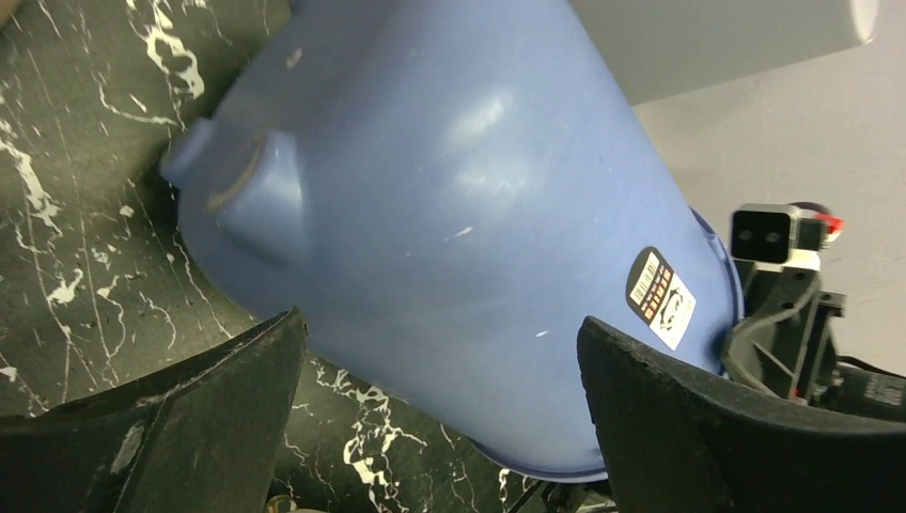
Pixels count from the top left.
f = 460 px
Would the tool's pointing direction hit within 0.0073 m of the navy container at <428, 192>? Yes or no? No.
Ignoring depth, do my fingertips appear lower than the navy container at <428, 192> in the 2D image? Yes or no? Yes.
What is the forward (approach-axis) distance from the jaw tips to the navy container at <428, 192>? 40 mm.
